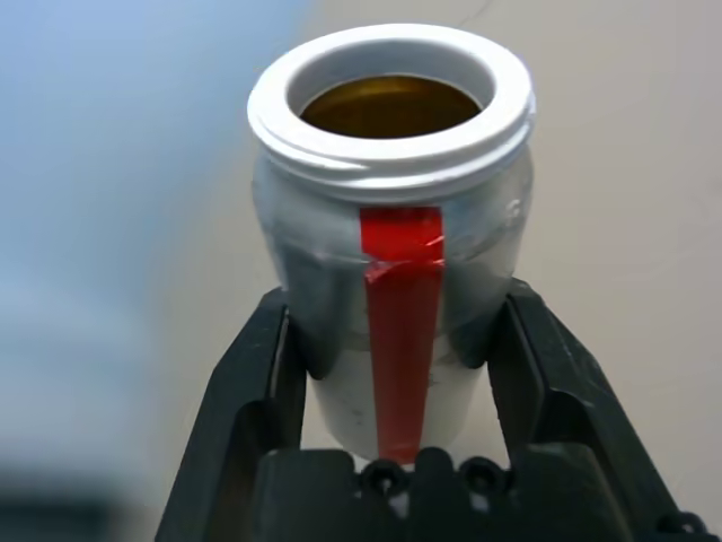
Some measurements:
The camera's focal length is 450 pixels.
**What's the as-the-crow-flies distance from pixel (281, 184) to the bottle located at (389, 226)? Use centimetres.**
1.9 cm

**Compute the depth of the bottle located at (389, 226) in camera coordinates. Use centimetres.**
6.9 cm

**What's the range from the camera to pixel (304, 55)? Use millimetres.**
82 mm

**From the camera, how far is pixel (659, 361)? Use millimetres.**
184 mm

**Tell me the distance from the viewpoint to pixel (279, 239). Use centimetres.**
7.8 cm

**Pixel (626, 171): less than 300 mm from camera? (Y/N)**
Y

